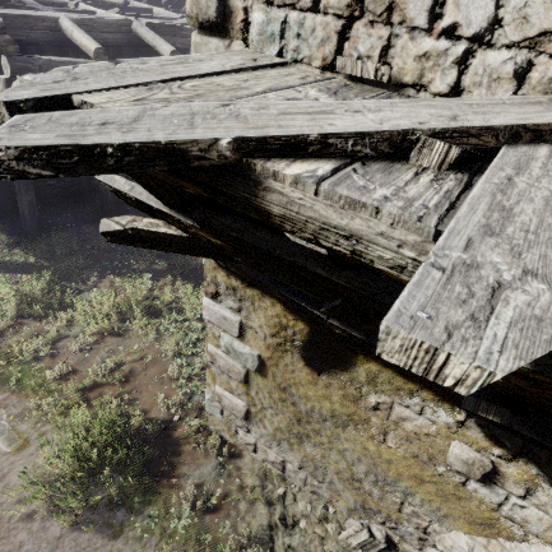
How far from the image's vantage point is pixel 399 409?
15.6ft

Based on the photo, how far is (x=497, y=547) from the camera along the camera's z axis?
479 cm

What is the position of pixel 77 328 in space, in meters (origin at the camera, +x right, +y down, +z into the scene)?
(-4.55, 1.15, 10.25)

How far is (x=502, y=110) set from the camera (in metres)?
2.05

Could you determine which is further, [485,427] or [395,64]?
[485,427]

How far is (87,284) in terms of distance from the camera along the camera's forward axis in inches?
461

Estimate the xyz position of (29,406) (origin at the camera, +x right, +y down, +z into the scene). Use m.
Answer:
(-4.34, 2.27, 8.13)

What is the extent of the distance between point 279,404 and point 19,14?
43.7 feet

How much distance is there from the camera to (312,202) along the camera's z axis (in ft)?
5.22

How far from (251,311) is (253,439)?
273cm

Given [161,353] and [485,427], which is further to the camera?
[161,353]

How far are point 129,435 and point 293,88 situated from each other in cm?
688

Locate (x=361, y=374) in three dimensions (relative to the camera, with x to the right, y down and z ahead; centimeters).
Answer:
(103, 113, 484)

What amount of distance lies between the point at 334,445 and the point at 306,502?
1531 millimetres

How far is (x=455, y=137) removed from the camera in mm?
1841

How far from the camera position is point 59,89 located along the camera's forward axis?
2.20m

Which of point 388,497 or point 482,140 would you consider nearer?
point 482,140

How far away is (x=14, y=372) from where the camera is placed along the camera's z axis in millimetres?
8820

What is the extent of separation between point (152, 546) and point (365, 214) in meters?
6.56

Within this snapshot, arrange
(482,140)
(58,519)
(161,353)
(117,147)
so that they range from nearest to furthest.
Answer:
(117,147) → (482,140) → (58,519) → (161,353)

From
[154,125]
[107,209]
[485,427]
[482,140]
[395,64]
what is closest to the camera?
[154,125]

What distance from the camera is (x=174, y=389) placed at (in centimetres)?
855

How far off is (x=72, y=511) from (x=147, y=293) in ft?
18.9
